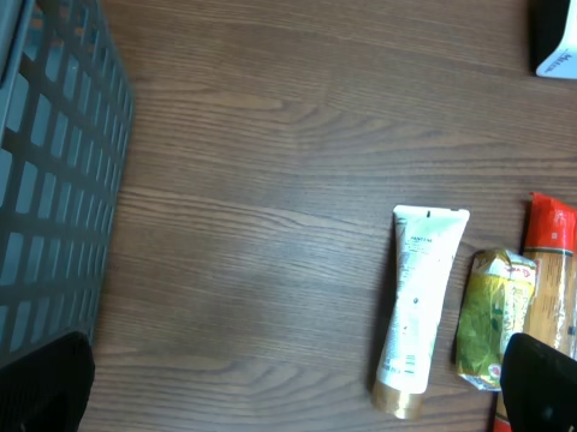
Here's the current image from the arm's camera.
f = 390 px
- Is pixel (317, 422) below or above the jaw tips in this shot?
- below
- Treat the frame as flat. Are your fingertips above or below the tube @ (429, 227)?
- below
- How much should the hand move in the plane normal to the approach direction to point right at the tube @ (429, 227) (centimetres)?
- 14.0 centimeters right, 11.2 centimeters down
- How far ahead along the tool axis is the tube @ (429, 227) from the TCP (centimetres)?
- 28.1 centimeters
